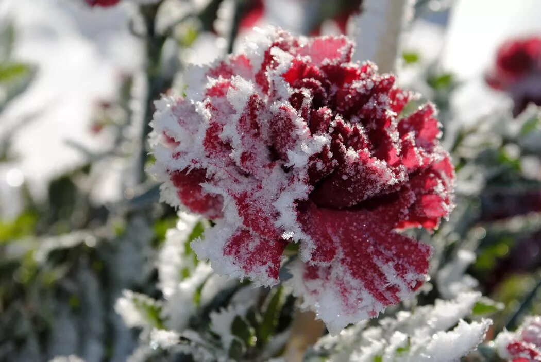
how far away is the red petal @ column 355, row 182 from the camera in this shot The red petal @ column 355, row 182 sits about 14.9 cm away.
